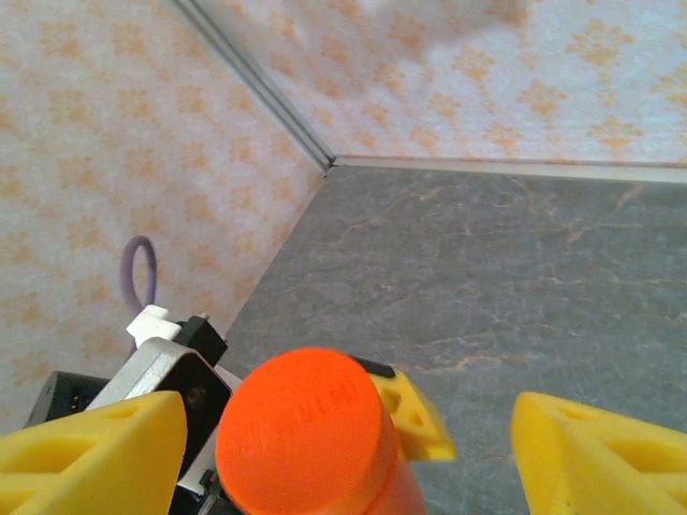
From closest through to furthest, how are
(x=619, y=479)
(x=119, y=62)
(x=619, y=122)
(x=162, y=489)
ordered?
(x=619, y=479) → (x=162, y=489) → (x=619, y=122) → (x=119, y=62)

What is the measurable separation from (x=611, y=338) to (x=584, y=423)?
0.410m

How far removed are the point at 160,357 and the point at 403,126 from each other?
62.8 cm

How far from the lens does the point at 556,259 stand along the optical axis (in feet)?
1.620

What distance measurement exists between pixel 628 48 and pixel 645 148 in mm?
137

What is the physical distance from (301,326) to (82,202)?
1.298 feet

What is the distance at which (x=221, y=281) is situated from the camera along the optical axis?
839 millimetres

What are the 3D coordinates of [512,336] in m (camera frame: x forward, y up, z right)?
(0.475, -0.094, 0.187)

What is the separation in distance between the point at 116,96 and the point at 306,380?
0.697 metres

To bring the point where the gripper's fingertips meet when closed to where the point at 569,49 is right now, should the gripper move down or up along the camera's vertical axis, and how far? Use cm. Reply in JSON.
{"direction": "up", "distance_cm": 25.1}

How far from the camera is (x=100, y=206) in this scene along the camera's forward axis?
66.9 cm

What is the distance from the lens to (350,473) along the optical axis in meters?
0.107

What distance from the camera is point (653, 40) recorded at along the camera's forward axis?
39.0 cm

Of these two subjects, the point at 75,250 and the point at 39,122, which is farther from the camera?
the point at 75,250

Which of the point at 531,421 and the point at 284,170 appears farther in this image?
the point at 284,170

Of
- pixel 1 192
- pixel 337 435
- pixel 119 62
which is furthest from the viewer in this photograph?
pixel 119 62

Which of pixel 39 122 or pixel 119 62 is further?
pixel 119 62

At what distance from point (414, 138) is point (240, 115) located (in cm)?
33.6

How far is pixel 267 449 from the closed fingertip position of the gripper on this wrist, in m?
0.036

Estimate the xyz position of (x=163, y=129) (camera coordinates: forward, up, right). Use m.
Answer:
(0.713, 0.213, -0.315)

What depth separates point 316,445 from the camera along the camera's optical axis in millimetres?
113

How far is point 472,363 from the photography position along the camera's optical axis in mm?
484

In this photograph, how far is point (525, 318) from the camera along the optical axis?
47.7 centimetres

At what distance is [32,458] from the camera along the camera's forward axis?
0.068m

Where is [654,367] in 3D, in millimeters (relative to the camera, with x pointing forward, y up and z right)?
(383, -105, 283)

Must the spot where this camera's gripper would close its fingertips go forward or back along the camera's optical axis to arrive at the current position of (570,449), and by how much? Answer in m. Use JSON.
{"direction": "back", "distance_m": 0.023}

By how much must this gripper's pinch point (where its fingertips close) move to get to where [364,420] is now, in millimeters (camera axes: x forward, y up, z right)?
(23, -11, 4)
